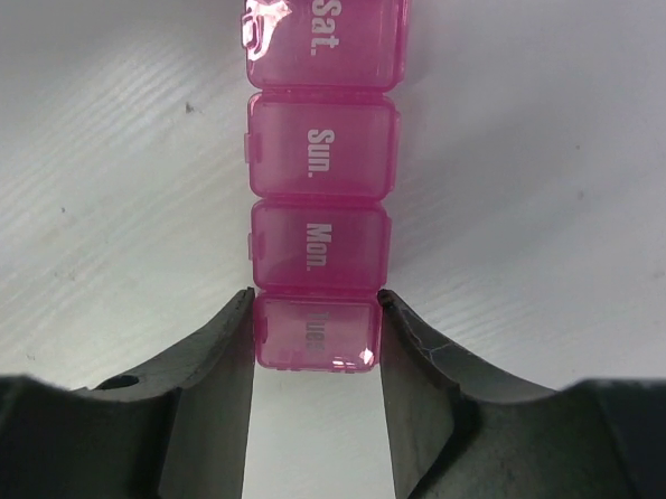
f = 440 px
**Question:** quick q: the magenta pill-box strip at pixel (319, 170) under 10 inches from the cam? Answer yes or no.
**Answer:** Yes.

**Question:** Pixel (461, 29) and pixel (617, 469): which is further from the camera?
**Answer:** Pixel (461, 29).

**Question:** Pixel (497, 322) vs pixel (382, 73): how much deeper into the scene is the first?
**Answer:** 2.1 inches.

**Question:** I'd like the distance from the camera to pixel (24, 79).
**Answer:** 5.1 inches.

**Question:** From the viewpoint of this shot, is pixel (293, 198) under 6.5 inches away? Answer yes or no.
**Answer:** Yes.

**Question:** Depth reading at pixel (28, 196)?
**Answer:** 5.6 inches.

**Question:** Roughly how far is pixel (28, 196) from the magenta pill-box strip at pixel (319, 170) in the actual scene?
**Answer:** 4.0 inches.

